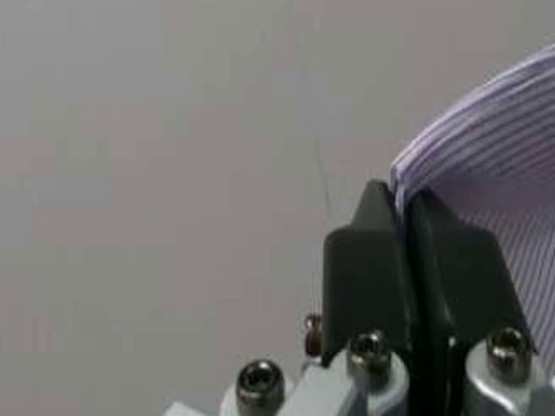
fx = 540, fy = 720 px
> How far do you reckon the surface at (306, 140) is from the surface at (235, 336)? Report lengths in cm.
About 19.4 cm.
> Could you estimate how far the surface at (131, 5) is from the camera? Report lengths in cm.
Estimated at 66.7 cm.
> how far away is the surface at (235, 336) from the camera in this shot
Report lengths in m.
0.643 m or so.
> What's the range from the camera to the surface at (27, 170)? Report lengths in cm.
65.1 cm from the camera.
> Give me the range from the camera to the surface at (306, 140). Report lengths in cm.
I'd say 66.7 cm.
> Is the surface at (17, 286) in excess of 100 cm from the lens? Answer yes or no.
No.
